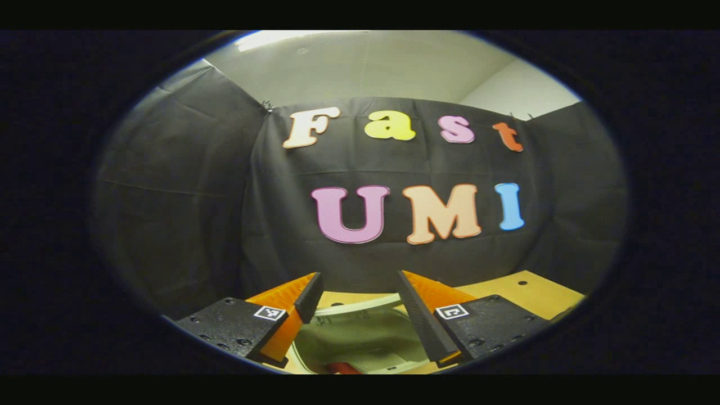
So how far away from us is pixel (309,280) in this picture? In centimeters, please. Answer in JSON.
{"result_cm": 12.7}
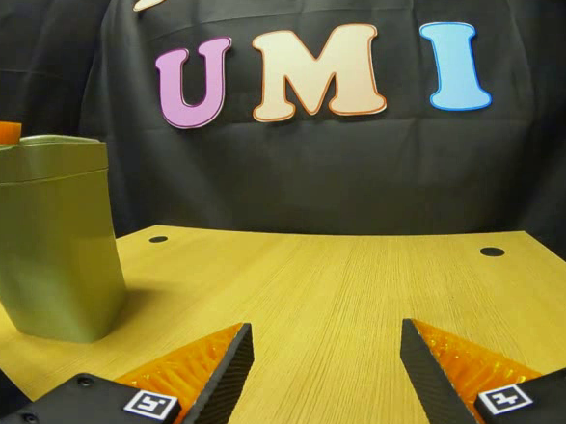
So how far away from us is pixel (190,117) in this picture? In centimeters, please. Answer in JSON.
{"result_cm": 92.9}
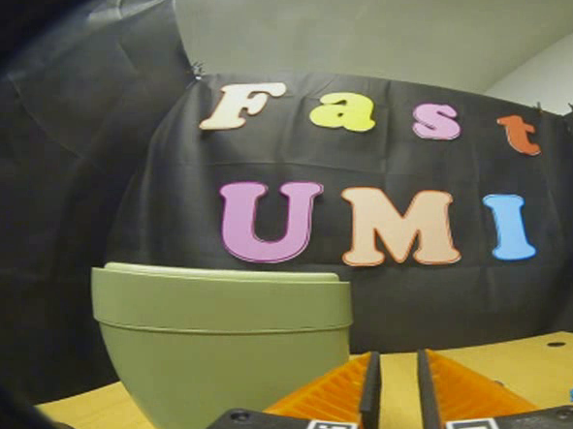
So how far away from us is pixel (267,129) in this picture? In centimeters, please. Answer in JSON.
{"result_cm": 100.4}
